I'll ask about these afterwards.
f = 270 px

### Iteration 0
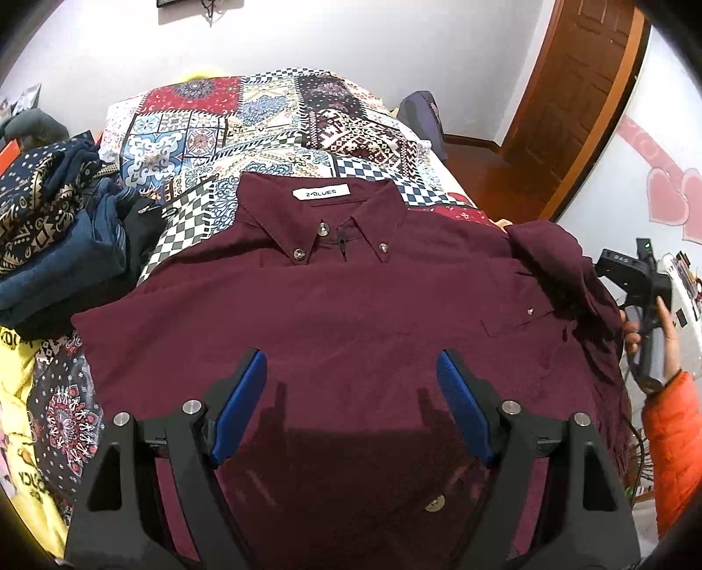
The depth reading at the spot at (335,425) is 15 centimetres.

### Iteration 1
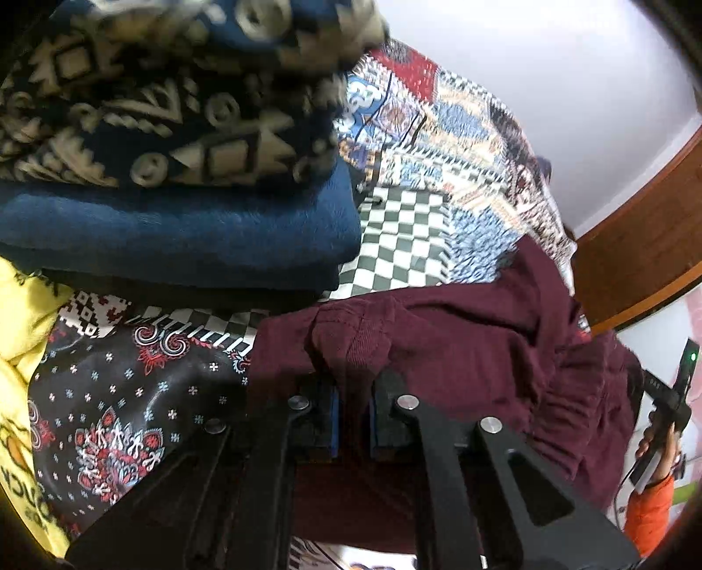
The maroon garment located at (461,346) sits 17 centimetres from the camera.
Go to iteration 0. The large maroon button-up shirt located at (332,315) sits 21 centimetres from the camera.
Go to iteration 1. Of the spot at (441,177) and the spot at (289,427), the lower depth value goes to the spot at (289,427).
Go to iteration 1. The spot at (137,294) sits 13 centimetres from the camera.
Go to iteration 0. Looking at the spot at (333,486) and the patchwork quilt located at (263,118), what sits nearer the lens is the spot at (333,486).
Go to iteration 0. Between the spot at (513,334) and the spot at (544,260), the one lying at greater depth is the spot at (544,260).
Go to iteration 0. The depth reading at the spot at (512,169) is 166 centimetres.
